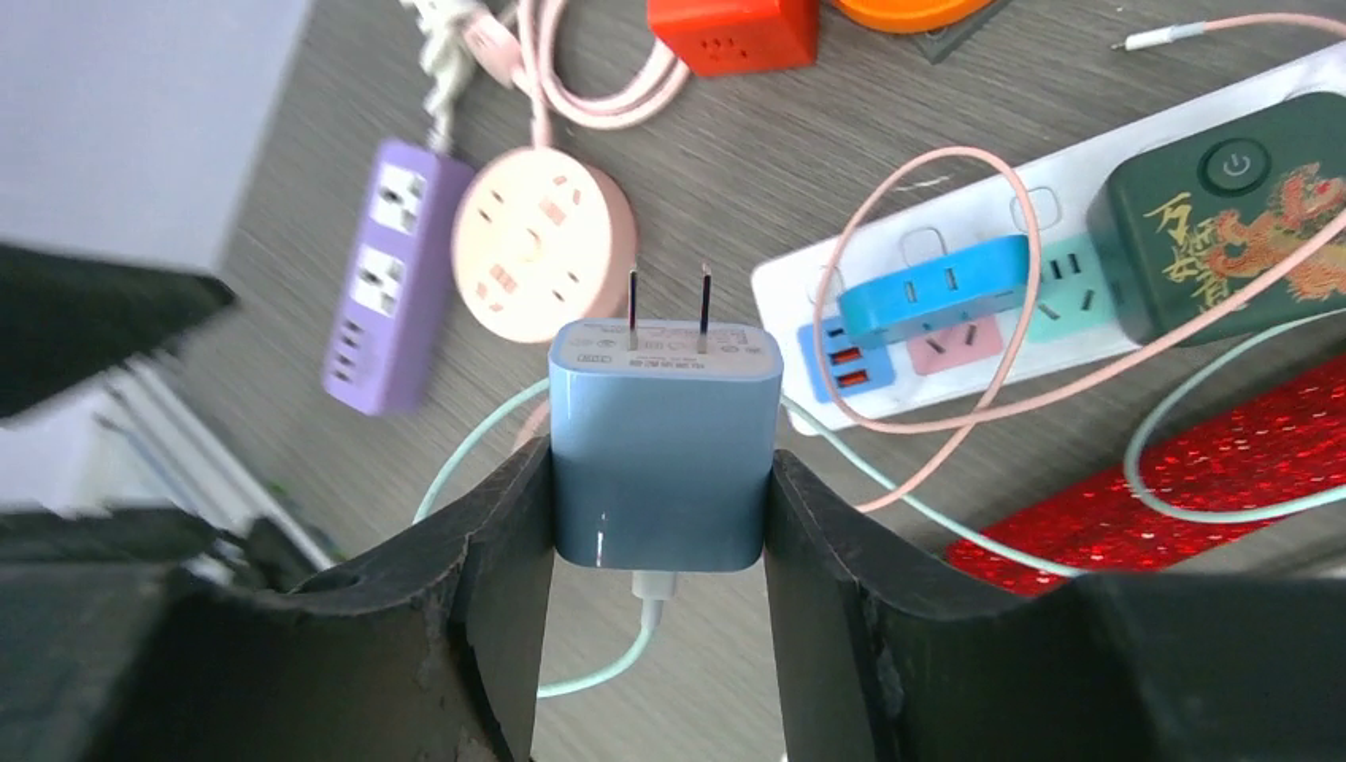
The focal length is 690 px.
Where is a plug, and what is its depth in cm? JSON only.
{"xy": [665, 384], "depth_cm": 11.9}
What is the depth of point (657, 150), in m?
0.356
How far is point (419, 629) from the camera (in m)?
0.065
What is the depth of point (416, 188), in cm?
38.7
